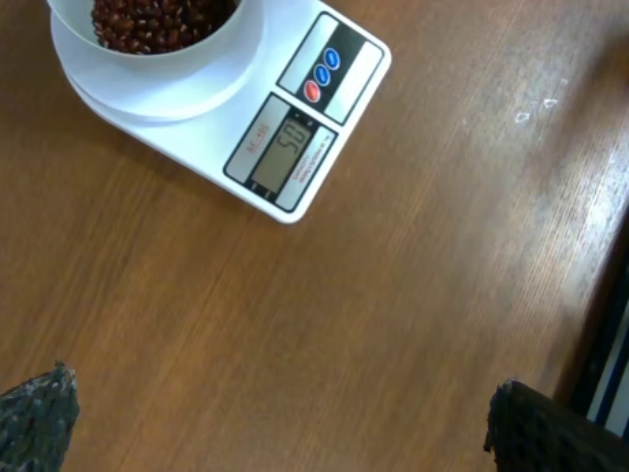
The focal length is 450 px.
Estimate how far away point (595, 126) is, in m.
0.342
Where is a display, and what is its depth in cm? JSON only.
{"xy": [282, 155], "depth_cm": 30.6}
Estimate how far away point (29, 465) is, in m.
0.080
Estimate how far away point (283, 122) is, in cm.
30.8
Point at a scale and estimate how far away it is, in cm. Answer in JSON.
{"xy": [245, 104], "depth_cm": 30.5}
